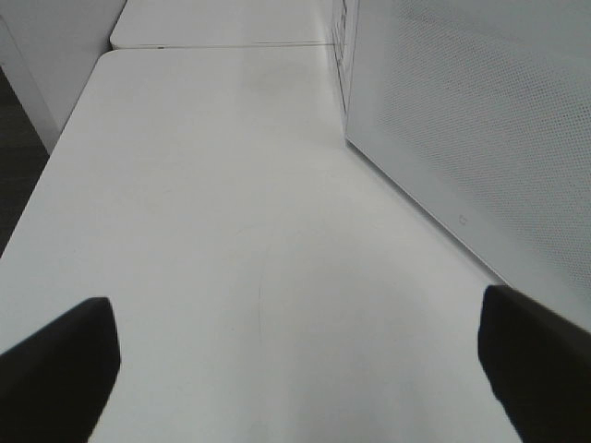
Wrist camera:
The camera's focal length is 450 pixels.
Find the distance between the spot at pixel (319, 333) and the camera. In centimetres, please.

37.7 cm

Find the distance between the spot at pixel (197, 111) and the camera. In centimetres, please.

59.0 cm

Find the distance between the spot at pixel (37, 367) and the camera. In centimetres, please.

8.6 cm

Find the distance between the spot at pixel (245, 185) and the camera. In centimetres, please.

49.7 cm

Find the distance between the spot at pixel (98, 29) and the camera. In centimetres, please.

67.4 cm

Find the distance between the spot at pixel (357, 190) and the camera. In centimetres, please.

49.0 cm

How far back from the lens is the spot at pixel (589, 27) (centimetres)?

25.4 cm

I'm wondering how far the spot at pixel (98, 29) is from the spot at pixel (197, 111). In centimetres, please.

22.6 cm

